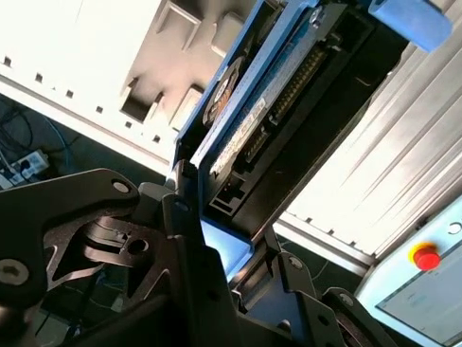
To grasp the red button at (425, 257), what opening width is needed in inches?
1.4 in

